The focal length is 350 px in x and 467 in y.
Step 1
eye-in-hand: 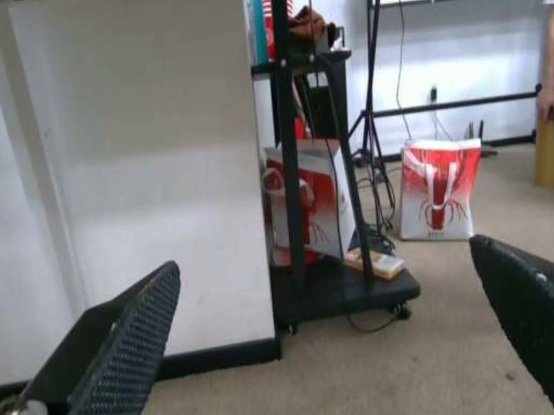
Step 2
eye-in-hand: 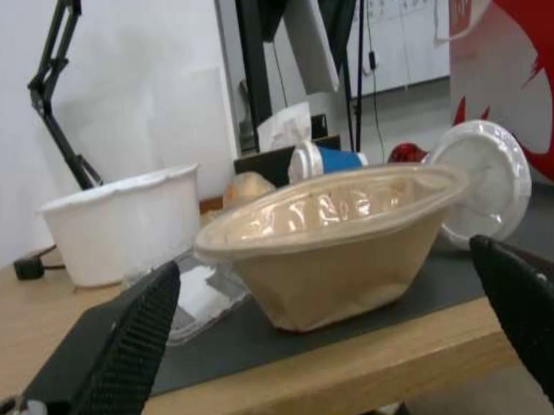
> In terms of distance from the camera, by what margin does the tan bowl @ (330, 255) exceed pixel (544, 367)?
131 mm.
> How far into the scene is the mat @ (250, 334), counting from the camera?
265 mm.
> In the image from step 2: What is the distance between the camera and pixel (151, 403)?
217 mm.
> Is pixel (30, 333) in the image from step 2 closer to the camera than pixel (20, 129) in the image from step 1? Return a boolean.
True
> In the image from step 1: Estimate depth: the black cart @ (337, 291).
1001 mm.
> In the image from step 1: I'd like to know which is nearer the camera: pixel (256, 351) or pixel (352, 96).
Pixel (256, 351).
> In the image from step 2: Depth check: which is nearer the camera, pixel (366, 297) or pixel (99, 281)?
Pixel (366, 297).
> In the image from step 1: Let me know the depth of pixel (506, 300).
94 mm.
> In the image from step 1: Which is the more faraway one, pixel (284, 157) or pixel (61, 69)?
Pixel (284, 157).
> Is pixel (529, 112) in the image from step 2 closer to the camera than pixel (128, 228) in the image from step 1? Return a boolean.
True
